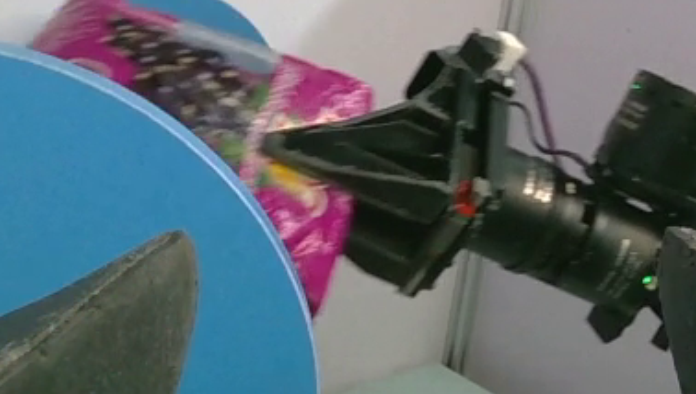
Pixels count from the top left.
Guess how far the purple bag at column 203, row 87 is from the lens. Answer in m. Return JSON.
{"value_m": 0.336}

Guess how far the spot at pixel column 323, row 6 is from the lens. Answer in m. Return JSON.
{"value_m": 0.942}

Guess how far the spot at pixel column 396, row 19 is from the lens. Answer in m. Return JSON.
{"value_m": 1.021}

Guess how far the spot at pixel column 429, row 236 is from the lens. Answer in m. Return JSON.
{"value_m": 0.353}

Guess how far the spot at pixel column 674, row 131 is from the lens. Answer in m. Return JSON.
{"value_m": 0.364}

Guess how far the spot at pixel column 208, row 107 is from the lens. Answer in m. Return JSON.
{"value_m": 0.331}

